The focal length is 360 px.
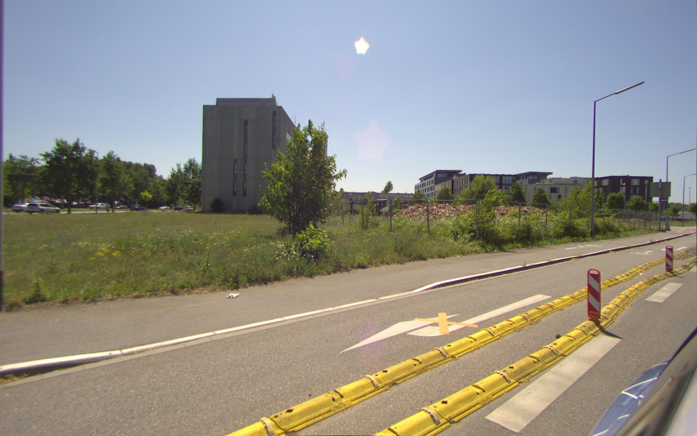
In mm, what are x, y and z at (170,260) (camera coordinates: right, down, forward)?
(-4096, 1054, 8521)

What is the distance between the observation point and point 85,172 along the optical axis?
170ft

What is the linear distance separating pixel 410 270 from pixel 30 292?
290 inches

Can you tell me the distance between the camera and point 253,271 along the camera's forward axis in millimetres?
7478

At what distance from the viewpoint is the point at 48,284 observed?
5806 millimetres

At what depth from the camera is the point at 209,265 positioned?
7.87 meters

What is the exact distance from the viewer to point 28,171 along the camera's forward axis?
7298cm

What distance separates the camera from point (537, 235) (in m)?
17.9

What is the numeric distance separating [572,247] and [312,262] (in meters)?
13.5

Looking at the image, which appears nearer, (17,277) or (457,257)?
(17,277)

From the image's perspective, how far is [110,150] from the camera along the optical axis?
61.2 meters

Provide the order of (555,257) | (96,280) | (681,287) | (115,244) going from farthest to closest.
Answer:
(555,257), (115,244), (681,287), (96,280)

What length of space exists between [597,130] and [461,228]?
541 inches

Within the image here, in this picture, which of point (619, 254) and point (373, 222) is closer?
point (619, 254)

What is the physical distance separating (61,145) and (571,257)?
2397 inches

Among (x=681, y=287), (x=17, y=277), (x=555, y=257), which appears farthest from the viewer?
(x=555, y=257)

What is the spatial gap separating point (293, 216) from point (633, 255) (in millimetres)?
14138

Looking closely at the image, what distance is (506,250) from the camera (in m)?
14.0

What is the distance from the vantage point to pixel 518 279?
842 centimetres

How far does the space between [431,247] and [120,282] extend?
29.1 ft

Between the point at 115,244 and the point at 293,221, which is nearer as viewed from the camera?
the point at 115,244

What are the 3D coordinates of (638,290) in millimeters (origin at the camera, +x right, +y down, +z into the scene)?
(5759, 1446, 7044)

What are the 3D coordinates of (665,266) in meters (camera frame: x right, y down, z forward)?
(9.72, 1.54, 10.89)
